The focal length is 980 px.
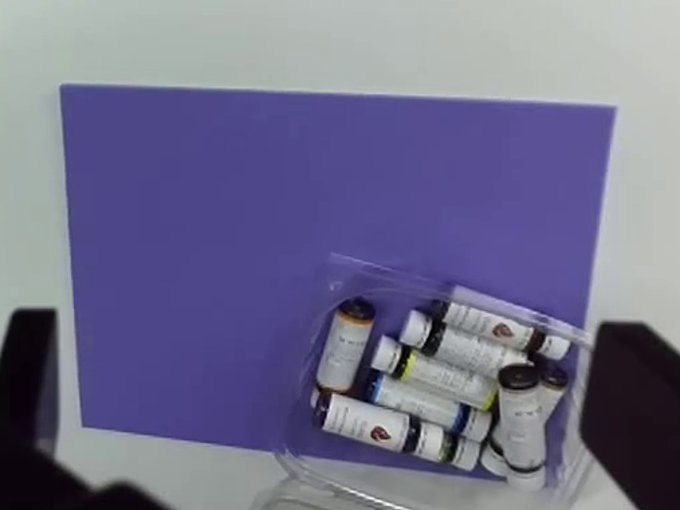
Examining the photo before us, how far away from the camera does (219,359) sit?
67.0 centimetres

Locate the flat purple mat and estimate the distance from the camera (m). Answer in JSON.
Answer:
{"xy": [205, 248], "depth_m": 0.638}

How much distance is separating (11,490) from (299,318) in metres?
0.55

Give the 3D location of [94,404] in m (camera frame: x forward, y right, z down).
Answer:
(0.695, -0.177, 0.109)

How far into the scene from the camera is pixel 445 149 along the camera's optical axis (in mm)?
600

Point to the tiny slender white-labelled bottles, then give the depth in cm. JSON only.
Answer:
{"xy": [348, 348], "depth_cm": 63.0}

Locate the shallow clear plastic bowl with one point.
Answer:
[407,494]

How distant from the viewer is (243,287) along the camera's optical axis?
647 millimetres

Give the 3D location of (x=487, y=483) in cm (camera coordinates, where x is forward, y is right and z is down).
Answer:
(68.1, 9.3, 15.0)

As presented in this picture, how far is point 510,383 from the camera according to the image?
61.0 centimetres

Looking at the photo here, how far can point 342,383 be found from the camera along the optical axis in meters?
0.64

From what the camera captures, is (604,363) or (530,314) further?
(530,314)

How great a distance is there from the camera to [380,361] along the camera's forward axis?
637 mm

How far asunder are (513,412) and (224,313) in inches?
7.42

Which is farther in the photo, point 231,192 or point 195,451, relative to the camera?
point 195,451

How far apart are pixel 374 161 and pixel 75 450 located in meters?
0.31

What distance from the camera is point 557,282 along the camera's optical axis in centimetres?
62.9

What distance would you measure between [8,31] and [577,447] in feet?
1.46

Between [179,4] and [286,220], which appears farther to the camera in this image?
[286,220]

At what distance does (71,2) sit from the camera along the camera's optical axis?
577 mm
